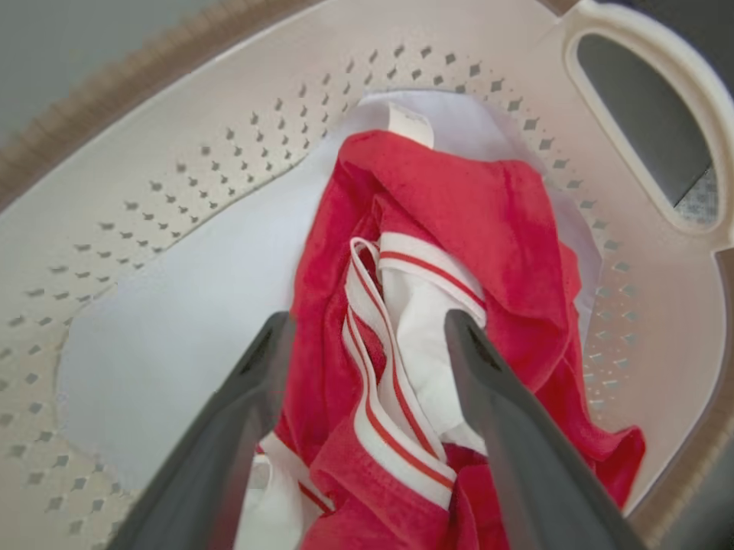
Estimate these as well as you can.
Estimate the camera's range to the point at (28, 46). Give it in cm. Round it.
24 centimetres
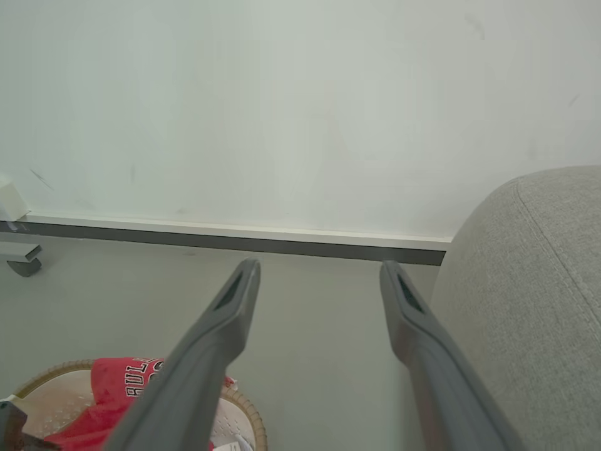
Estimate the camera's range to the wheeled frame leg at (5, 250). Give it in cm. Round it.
70 centimetres
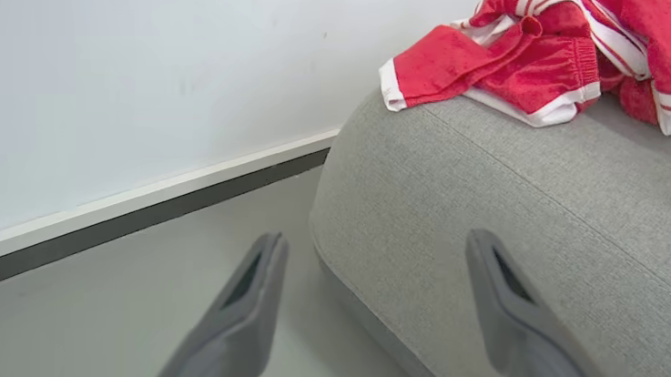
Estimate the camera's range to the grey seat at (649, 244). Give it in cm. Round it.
30 centimetres
